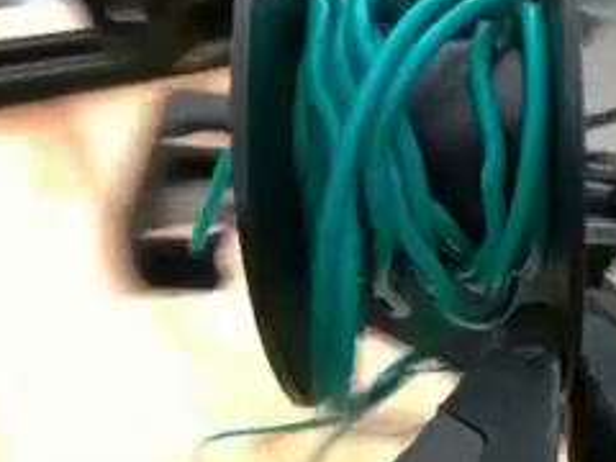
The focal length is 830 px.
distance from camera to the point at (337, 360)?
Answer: 117 millimeters
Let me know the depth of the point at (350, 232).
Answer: 114 millimeters
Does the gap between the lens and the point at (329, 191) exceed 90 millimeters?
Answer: yes
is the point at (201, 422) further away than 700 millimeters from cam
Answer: no
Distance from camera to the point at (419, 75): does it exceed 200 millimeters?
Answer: no
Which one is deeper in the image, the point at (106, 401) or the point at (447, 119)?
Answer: the point at (106, 401)
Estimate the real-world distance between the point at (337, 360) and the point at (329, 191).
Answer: 24 millimeters
